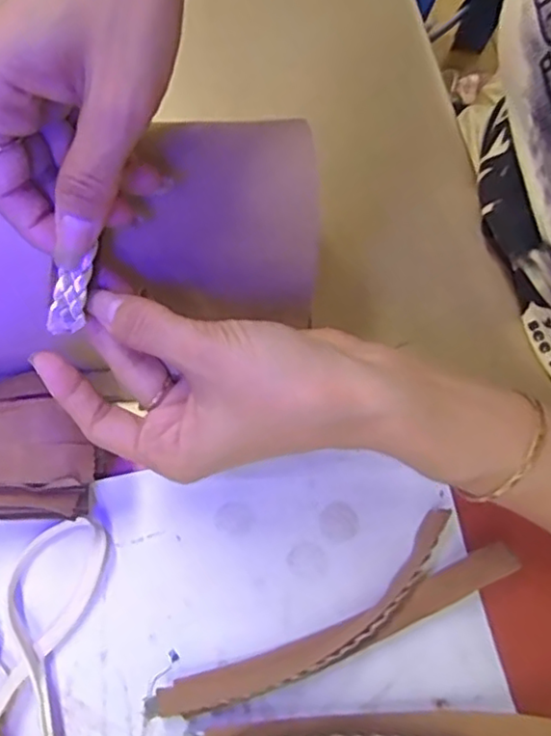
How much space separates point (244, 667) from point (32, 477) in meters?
0.142

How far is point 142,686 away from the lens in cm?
31.0

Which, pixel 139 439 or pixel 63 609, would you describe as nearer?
pixel 139 439

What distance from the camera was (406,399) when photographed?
239 mm

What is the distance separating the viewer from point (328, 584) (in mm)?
335

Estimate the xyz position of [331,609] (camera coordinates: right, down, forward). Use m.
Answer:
(0.029, 0.126, 0.331)

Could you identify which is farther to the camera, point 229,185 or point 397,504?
point 397,504

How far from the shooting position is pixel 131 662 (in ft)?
1.028

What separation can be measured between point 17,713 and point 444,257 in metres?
0.359

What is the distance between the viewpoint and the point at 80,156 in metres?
0.226

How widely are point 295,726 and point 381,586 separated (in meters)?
0.083

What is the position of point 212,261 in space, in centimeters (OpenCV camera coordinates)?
(-3.0, -4.8, 29.9)

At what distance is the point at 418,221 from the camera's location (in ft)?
1.431

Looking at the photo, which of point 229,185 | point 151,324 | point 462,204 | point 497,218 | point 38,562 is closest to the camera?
point 151,324

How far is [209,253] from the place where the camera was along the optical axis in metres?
0.297

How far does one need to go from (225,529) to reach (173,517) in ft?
0.095

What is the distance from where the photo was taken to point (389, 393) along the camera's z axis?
236 mm

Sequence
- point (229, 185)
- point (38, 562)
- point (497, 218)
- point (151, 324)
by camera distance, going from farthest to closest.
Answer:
point (497, 218), point (38, 562), point (229, 185), point (151, 324)

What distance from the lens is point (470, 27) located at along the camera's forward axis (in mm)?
1351

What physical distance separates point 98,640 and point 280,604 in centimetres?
9.6

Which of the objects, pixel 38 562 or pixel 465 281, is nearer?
pixel 38 562

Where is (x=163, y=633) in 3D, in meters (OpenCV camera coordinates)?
(-0.059, 0.138, 0.320)

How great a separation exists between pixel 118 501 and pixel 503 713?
0.220m
